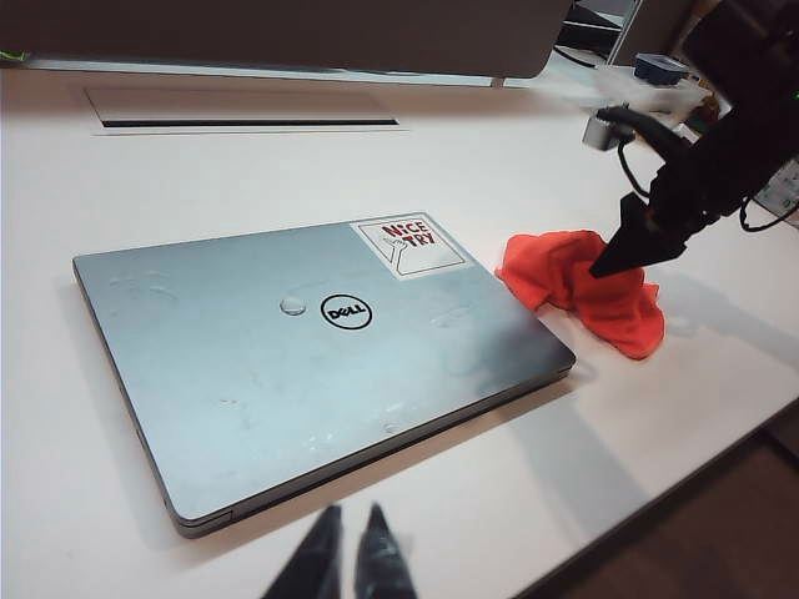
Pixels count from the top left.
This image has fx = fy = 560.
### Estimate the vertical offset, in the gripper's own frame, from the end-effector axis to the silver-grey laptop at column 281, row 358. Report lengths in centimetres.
In the end effector's frame, the vertical correction needed to align with the silver-grey laptop at column 281, row 358 is 14.3 centimetres down.

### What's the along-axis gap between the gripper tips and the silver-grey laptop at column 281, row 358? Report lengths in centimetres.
25.5 centimetres ahead.

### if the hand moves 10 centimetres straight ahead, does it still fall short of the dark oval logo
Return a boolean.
True

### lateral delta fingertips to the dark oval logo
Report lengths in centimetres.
Roughly 4.3 centimetres to the left for the dark oval logo.

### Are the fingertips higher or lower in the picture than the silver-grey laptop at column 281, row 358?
In the picture, the fingertips appear lower than the silver-grey laptop at column 281, row 358.

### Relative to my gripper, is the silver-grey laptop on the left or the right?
It's left for the silver-grey laptop.

